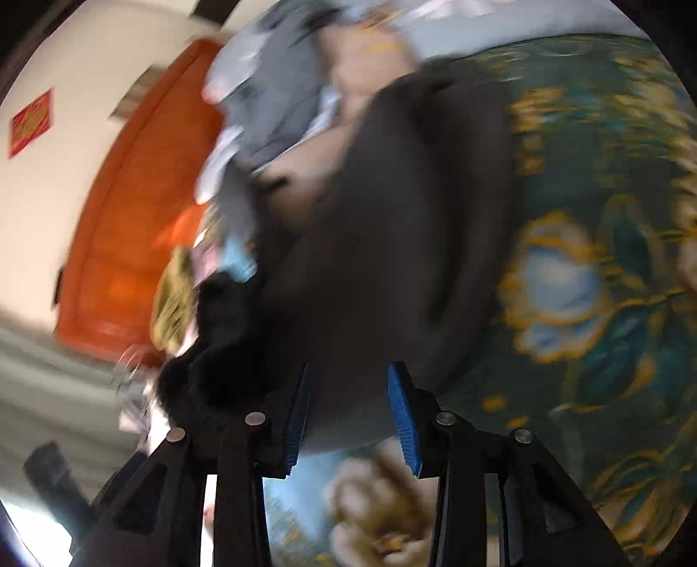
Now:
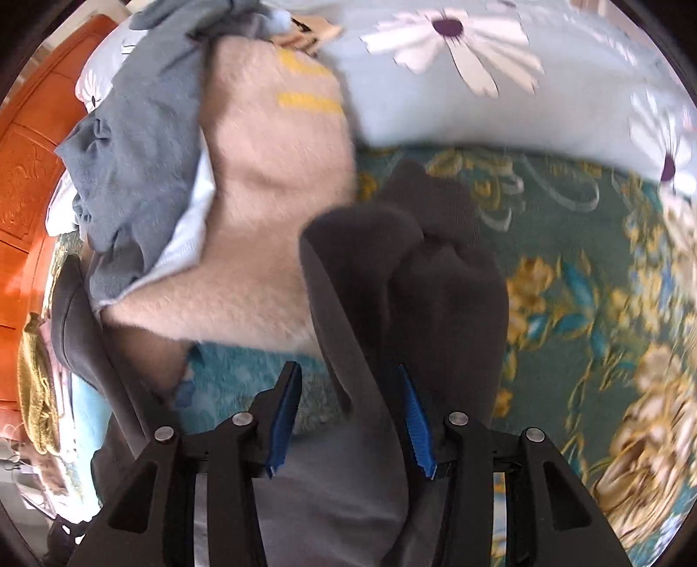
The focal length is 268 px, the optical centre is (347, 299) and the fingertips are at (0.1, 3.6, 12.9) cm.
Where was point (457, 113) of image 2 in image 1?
[470, 34]
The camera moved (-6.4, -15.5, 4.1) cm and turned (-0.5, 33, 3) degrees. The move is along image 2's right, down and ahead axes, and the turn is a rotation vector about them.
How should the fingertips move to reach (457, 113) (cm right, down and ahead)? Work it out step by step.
In image 1: (470, 34)
Lens distortion: too large to triangulate
Depth ≈ 15.2 cm
Right of the camera ≈ 8.3 cm
Down from the camera ≈ -14.0 cm
Offset = (right, down, depth) - fingertips = (8.3, -14.0, 15.2) - (0.1, 3.6, 12.9) = (8.2, -17.6, 2.3) cm
Between the fingers? no
